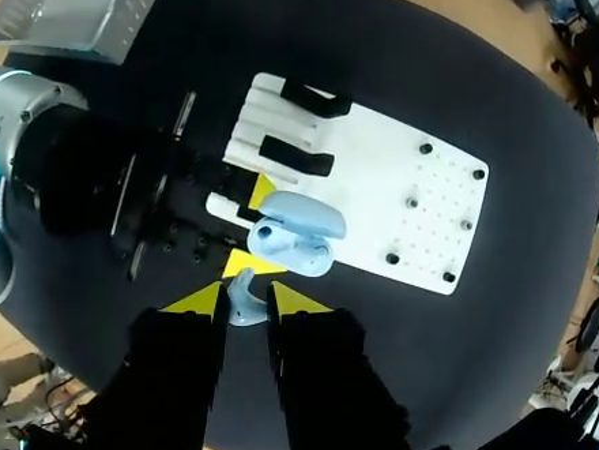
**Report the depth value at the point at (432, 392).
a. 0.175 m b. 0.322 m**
b. 0.322 m

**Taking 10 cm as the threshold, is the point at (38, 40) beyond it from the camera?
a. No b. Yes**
b. Yes

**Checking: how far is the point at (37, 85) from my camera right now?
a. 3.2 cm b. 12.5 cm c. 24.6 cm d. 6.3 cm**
b. 12.5 cm

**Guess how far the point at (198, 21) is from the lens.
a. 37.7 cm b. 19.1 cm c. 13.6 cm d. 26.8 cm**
d. 26.8 cm

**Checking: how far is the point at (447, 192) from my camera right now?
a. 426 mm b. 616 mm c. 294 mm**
c. 294 mm

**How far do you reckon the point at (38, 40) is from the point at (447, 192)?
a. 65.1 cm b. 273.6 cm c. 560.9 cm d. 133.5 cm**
a. 65.1 cm

